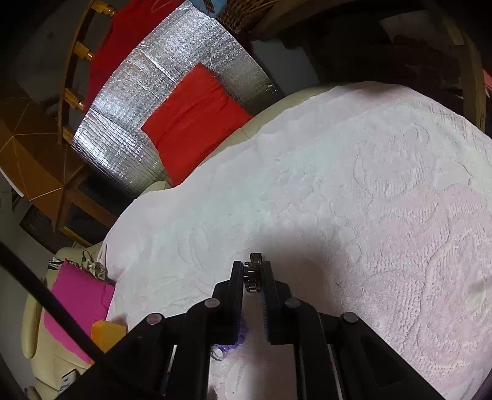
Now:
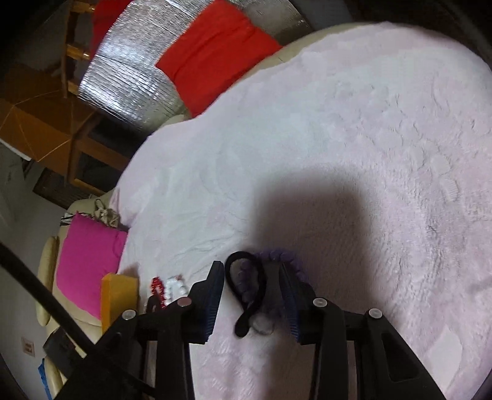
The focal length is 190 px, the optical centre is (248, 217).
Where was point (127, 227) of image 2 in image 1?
[113, 281]
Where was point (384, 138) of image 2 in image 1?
[304, 220]
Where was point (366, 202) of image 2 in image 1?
[284, 272]
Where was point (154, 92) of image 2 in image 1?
[139, 154]
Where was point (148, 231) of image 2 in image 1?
[135, 288]
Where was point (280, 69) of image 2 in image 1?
[242, 151]
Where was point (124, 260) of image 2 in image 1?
[112, 311]
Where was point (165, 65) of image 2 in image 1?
[150, 130]
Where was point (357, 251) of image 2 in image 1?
hidden
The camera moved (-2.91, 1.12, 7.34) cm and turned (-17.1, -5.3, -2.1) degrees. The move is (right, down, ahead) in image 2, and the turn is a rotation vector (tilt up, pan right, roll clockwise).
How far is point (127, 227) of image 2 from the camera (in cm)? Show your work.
In image 1: (113, 281)
Lens distortion: too large to triangulate
Estimated depth ≈ 65.4 cm
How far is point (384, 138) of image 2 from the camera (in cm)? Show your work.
In image 1: (304, 220)
Lens distortion: too large to triangulate
Estimated depth ≈ 11.3 cm
